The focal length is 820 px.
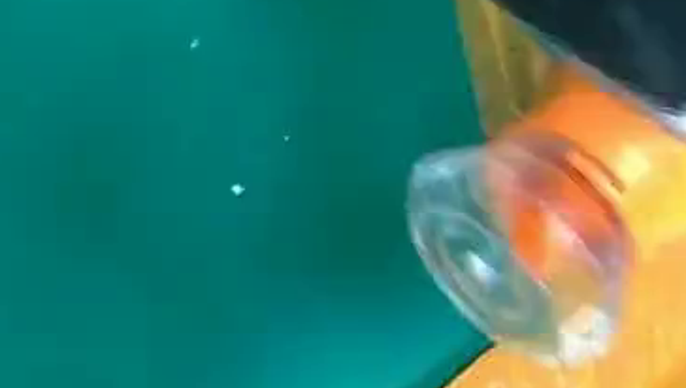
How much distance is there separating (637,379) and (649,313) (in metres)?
0.046

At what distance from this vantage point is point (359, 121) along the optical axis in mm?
310

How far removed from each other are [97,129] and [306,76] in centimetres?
7.5

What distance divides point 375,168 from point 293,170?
0.037m

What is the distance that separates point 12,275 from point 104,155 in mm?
48

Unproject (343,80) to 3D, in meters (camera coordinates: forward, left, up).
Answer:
(0.300, 0.000, 0.040)

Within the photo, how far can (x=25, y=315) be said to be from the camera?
10.28 inches

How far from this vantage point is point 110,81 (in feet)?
0.831

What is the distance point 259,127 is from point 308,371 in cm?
11.2

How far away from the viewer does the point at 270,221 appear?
0.994ft

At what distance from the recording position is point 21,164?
0.246 metres

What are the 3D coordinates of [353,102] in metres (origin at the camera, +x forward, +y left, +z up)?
(0.305, -0.004, 0.033)

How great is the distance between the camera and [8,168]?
244mm

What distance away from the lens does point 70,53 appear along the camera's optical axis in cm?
24.4

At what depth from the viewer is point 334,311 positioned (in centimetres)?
33.5

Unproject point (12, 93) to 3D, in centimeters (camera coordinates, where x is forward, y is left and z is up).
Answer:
(23.9, 9.5, 2.9)

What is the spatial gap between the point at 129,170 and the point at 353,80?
88mm

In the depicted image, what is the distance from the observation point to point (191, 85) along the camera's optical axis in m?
0.268
